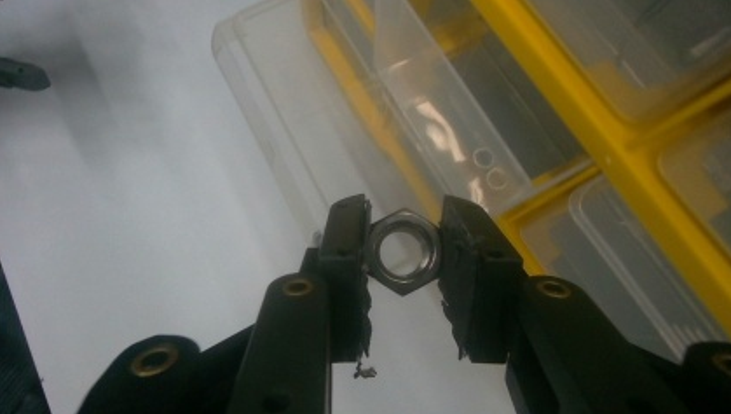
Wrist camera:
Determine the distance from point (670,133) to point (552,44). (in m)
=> 0.05 m
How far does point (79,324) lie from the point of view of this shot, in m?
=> 0.31 m
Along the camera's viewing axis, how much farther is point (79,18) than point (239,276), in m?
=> 0.06 m
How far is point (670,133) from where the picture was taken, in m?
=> 0.11 m
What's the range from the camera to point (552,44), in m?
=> 0.13 m
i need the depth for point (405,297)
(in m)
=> 0.31 m
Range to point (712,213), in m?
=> 0.11 m
